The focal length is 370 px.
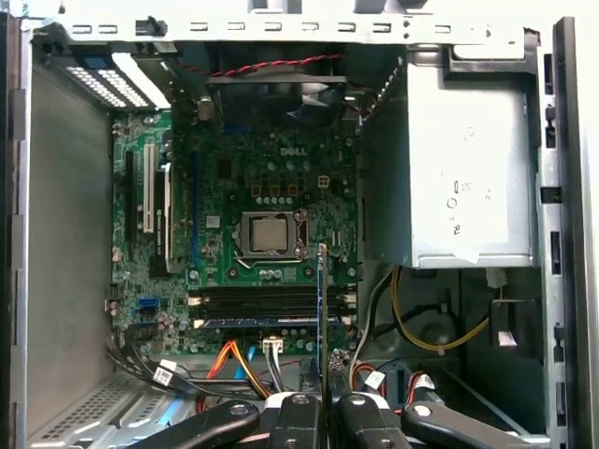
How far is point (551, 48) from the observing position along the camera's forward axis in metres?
0.230

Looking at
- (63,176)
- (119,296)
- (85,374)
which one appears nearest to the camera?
(63,176)

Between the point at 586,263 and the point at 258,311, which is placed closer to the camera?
the point at 586,263

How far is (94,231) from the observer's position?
1.111ft

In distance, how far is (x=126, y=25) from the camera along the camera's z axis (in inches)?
8.53

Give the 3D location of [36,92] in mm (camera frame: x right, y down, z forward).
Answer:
(-190, -100, 266)

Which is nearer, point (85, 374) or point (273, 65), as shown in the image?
point (273, 65)

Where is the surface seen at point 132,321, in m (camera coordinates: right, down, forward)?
(-0.162, 0.090, 0.361)

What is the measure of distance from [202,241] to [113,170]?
11.4 cm

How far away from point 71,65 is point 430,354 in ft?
1.342

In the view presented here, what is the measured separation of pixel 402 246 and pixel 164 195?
0.190 m

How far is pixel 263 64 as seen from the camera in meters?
0.226

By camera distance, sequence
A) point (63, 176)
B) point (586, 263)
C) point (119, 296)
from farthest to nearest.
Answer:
point (119, 296)
point (63, 176)
point (586, 263)

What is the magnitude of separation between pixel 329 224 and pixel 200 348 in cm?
17.7

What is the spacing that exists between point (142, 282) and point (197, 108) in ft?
0.584

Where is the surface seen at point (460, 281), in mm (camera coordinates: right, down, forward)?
(169, 54, 386)

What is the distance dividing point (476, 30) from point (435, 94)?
0.143 feet

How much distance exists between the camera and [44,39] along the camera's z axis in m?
0.241

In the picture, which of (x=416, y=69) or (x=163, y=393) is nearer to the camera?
(x=416, y=69)

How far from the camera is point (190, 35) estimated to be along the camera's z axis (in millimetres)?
218

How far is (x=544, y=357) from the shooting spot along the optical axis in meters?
0.226

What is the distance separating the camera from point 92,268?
33.3 cm

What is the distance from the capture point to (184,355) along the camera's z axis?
0.363 meters
